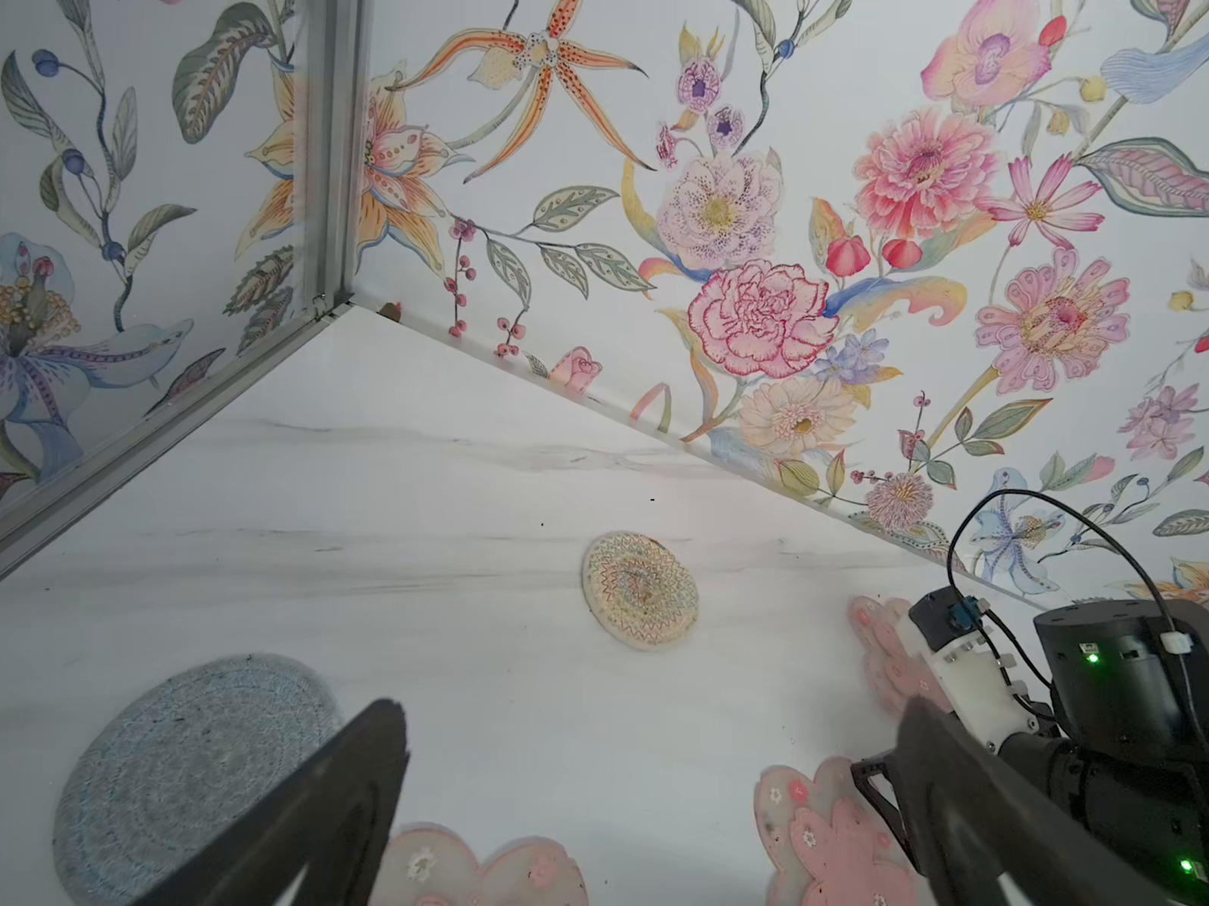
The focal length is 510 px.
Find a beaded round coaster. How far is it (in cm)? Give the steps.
Position in the image: (641, 596)
Edges: (592, 544), (683, 635)
Span in pixels = √((683 − 592)² + (635 − 544)²) = 129 px
Physical span ≈ 10.5 cm
Distance from the camera = focal length × physical span ÷ span in pixels = 510 × 10.5 ÷ 129 = 41.5 cm
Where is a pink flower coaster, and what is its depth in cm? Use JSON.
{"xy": [430, 873], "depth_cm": 25.8}
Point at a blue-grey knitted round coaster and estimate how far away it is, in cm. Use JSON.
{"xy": [214, 738], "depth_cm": 25.7}
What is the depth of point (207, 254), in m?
0.408
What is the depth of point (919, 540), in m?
0.713
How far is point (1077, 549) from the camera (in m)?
0.703
